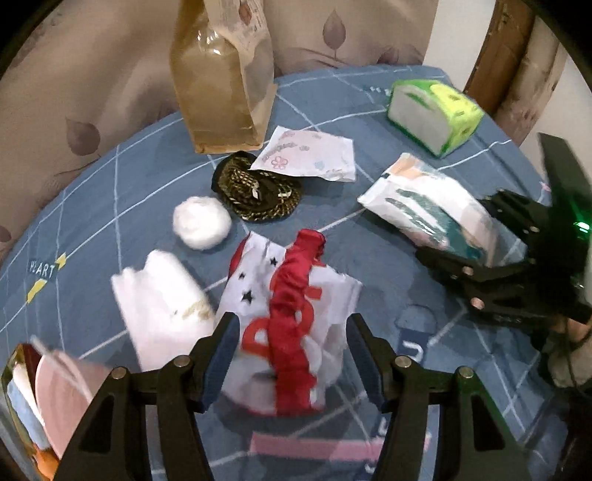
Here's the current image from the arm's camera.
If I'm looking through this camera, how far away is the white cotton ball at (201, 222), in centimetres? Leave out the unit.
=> 15.5
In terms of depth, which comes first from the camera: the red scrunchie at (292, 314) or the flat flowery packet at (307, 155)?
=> red scrunchie
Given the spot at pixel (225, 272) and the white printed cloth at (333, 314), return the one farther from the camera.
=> spot at pixel (225, 272)
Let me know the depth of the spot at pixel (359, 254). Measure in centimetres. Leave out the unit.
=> 17.5
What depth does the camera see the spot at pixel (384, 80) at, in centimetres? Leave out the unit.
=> 30.4
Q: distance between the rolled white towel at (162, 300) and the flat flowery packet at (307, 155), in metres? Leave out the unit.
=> 0.158
